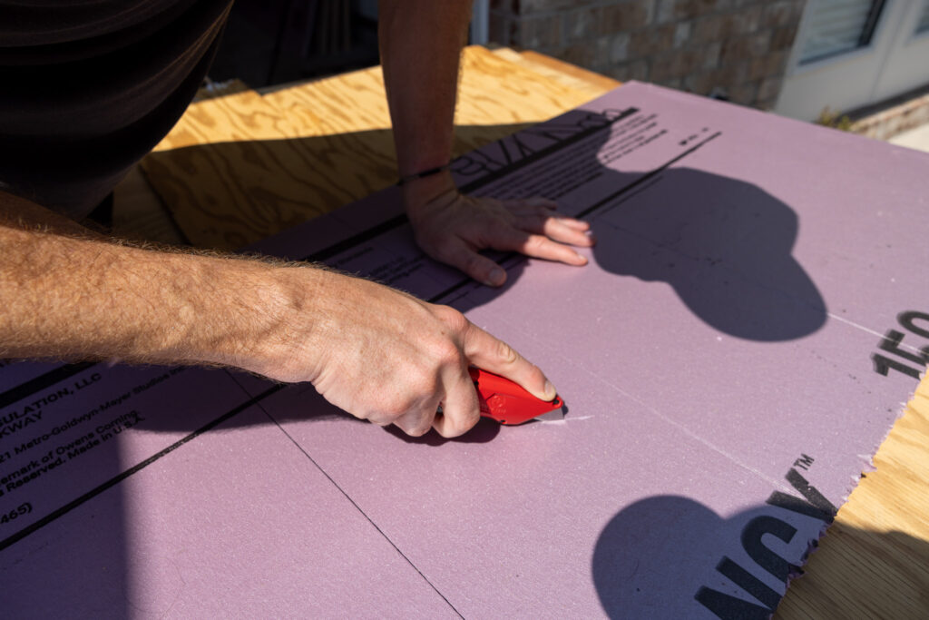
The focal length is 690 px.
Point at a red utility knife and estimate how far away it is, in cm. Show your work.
Position in the image: (510, 399)
Endpoints: (471, 378), (562, 418)
Apparent span = sqrt((562 - 471)^2 + (418 - 378)^2) = 99 px
Physical span ≈ 6.5 cm
Depth = focal length * physical span / apparent span = 690 * 6.5 / 99 = 45.3 cm
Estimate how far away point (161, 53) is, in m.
0.562
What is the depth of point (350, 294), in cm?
41.9
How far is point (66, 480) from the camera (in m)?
0.435
